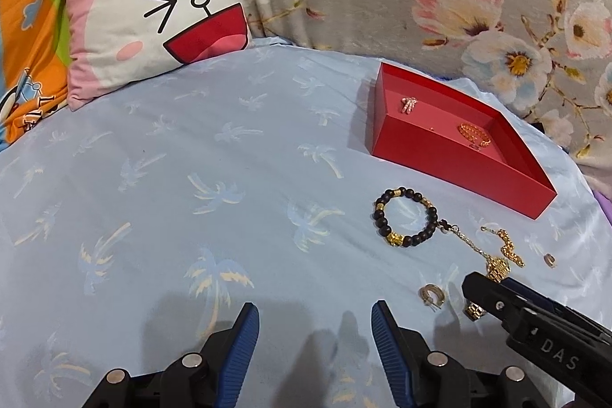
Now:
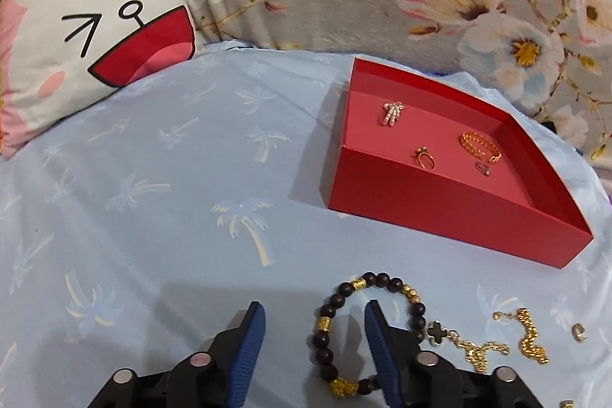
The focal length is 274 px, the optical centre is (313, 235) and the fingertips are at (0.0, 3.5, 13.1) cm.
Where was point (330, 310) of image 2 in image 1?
[382, 201]
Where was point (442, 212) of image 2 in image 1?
[446, 163]
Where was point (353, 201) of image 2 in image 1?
[389, 151]
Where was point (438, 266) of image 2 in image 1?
[443, 195]
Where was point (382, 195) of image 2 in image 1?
[408, 148]
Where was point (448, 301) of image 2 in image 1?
[450, 213]
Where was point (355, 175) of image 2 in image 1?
[392, 135]
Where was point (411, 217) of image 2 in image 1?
[427, 167]
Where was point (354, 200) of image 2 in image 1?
[390, 151]
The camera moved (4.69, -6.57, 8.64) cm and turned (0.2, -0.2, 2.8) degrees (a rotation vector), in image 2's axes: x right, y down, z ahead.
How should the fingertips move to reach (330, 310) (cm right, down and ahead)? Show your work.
Match in image 1: (382, 201)
Lens distortion: small
Corrected for the turn = (382, 201) rotated by (-0.2, 0.2, -2.8) degrees = (381, 199)
Disparity in y = 199 - 310 = -111 px
Pixels from centre = 199 - 235 = -36 px
Depth = (focal length · move down - pixels from centre · move ahead) / disparity = (274 · (-6.57) - (-36) · 8.64) / (-111) = (-1800.18 - (-311.04)) / (-111) = -1489.14 / (-111) = 13.4 cm
Right of the camera = (x - centre x) · depth / focal length = (330 - 313) · 13.4 / 274 = 0.8 cm
Down from the camera = (y - centre y) · depth / focal length = (310 - 235) · 13.4 / 274 = 3.7 cm
From the fingertips = (right, down, depth) - fingertips = (0.8, 3.7, 13.4) - (0.0, 3.5, 13.1) = (0.8, 0.2, 0.3) cm
Is that point where the fingertips would close? yes
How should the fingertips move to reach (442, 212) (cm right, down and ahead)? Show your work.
Match in image 1: (446, 163)
Lens distortion: too large to triangulate
Estimated depth ≈ 16.4 cm
Right of the camera ≈ 8.4 cm
Down from the camera ≈ -1.5 cm
From the fingertips = (right, down, depth) - fingertips = (8.4, -1.5, 16.4) - (0.0, 3.5, 13.1) = (8.4, -5.0, 3.3) cm
Is that point where the fingertips would close? no
